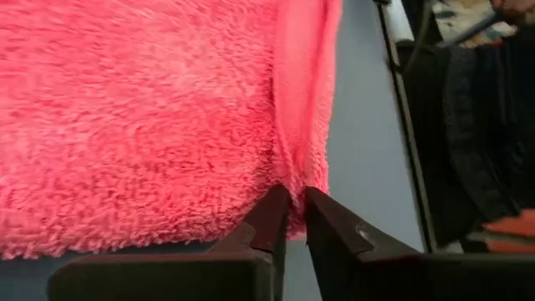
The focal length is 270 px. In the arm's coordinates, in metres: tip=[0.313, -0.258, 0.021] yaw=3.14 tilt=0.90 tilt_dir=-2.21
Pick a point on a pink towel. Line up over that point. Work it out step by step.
Pink towel: at (165, 93)
Spot straight below the gripper: (294, 200)
Gap right in the image ≈ -0.052 m
Gap up in the image ≈ 0.037 m
Image right, in the arm's axes = (cos(yaw), sin(yaw)) = (cos(3.14), sin(3.14)) = (-1.000, 0.002)
Image up, in the arm's axes = (-sin(yaw), cos(yaw)) = (-0.002, -1.000)
Move = gap right × image right + gap up × image up = -0.052 × (-1.000, 0.002) + 0.037 × (-0.002, -1.000) = (0.052, -0.037) m
Target = tip + move = (0.313, -0.258) + (0.052, -0.037) = (0.365, -0.295) m
Length of the move = √(0.052² + (-0.037)²) = 0.064 m
Lined up before the move (within 0.02 m)? 0.064 ≥ 0.02, so no
